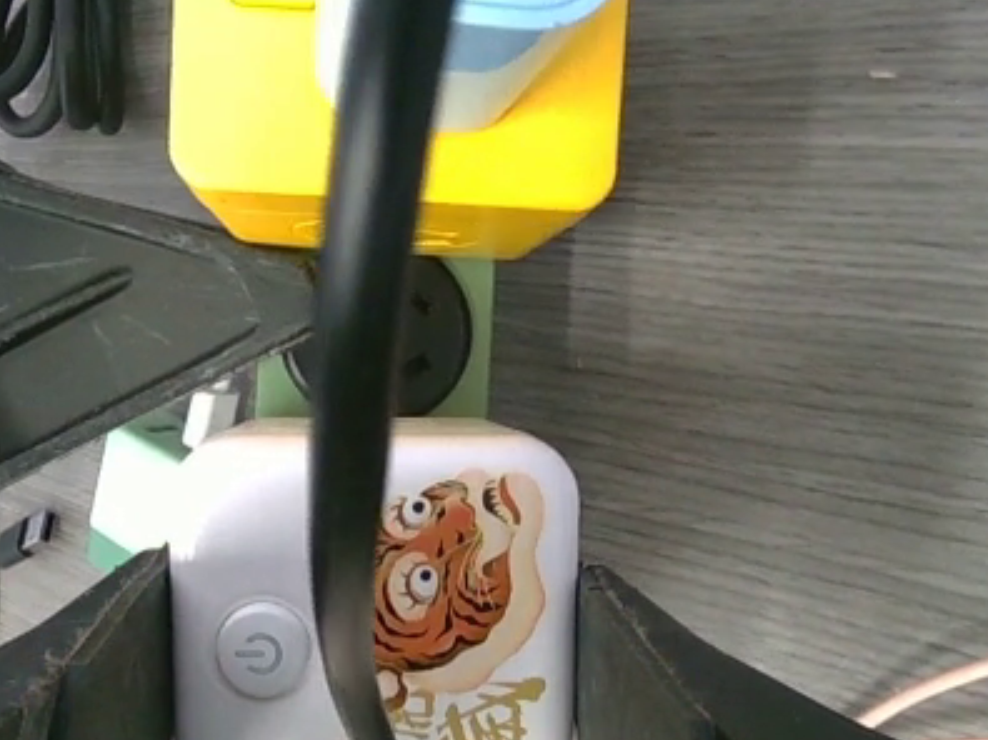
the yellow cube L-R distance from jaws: 16 mm to the right.
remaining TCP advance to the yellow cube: 21 mm.
